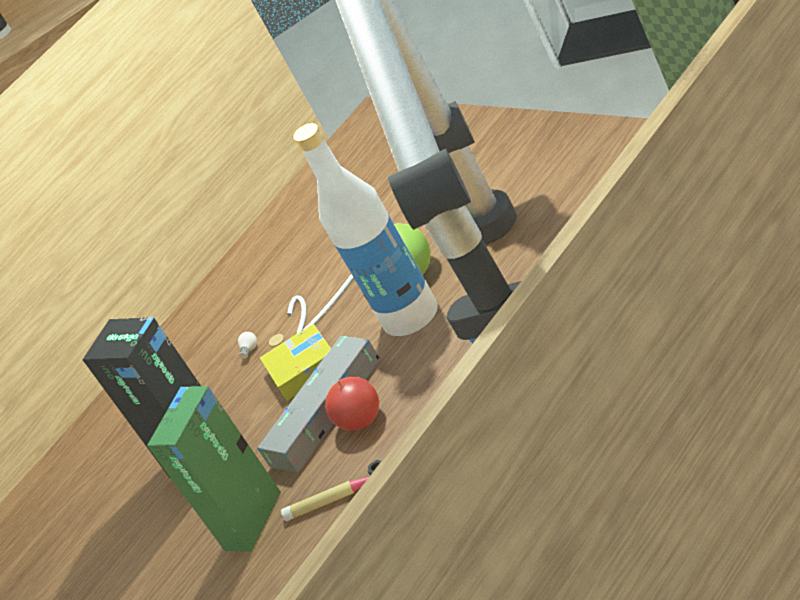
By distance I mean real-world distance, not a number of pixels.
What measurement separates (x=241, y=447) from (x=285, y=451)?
0.072 meters

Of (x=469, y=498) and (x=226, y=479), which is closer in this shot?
(x=469, y=498)

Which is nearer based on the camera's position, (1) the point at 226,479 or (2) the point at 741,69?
(2) the point at 741,69

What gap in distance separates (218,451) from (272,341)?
1.148ft

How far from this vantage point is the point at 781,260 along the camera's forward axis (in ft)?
6.348

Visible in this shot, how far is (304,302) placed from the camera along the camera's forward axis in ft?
7.634

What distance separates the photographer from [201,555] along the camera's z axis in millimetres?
2042

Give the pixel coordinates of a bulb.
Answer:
(246, 344)

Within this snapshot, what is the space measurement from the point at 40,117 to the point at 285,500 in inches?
28.68

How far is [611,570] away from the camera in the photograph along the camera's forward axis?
1780 millimetres

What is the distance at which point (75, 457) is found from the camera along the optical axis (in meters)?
2.295

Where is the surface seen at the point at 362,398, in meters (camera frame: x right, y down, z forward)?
(-0.044, 0.115, 2.054)

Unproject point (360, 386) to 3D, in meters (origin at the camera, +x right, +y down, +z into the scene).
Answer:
(-0.046, 0.102, 2.061)

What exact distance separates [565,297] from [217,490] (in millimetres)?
515

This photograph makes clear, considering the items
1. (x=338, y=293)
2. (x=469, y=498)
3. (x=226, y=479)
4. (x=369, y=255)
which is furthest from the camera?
(x=338, y=293)

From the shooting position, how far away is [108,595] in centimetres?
205.9

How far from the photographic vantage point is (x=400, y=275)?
7.018 feet

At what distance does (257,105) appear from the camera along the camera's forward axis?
2731 millimetres

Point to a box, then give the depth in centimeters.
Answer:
[215,468], 196.2 centimeters
